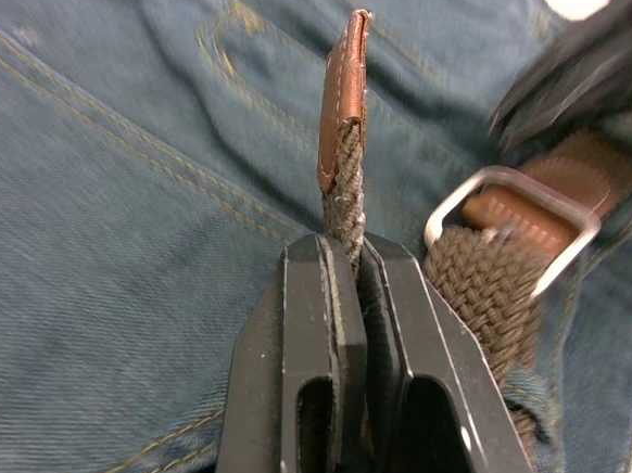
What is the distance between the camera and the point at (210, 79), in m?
about 0.164 metres

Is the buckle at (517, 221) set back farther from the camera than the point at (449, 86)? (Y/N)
N

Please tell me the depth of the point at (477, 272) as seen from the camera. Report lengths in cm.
about 12.1 centimetres

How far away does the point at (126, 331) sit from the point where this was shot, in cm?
about 10.9 centimetres

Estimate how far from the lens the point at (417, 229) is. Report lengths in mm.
about 147 millimetres

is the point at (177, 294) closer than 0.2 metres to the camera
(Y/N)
Y

